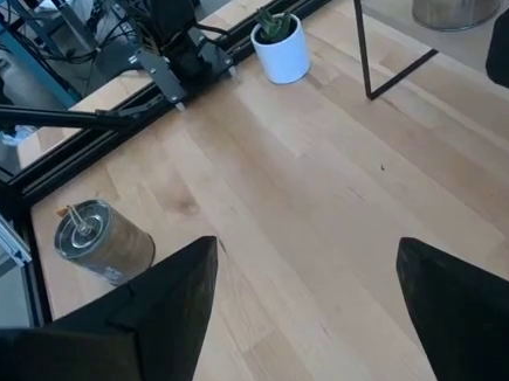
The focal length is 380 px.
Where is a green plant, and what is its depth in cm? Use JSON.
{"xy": [275, 23], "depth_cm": 54.9}
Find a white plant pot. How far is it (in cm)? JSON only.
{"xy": [283, 56], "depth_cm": 55.1}
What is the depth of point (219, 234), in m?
0.477
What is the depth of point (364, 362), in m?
0.350
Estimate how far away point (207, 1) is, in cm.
253.6
